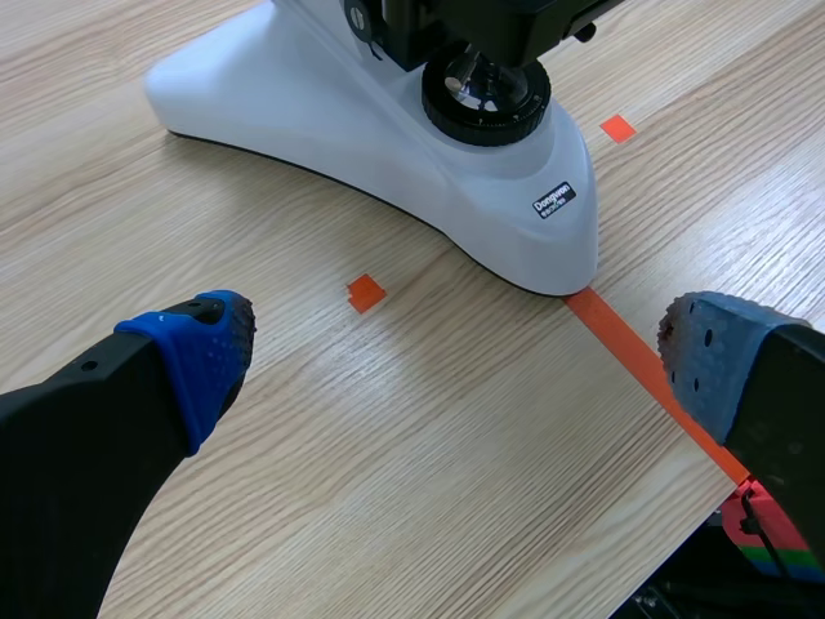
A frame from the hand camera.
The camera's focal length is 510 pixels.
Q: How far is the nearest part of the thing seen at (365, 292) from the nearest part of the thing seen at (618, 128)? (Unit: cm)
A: 19.4
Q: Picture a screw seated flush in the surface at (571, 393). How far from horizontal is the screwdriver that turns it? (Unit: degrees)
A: 90
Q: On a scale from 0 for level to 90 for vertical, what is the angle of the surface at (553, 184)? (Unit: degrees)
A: 21
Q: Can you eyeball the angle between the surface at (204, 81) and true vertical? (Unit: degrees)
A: 66
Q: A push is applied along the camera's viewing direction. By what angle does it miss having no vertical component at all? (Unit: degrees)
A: 66
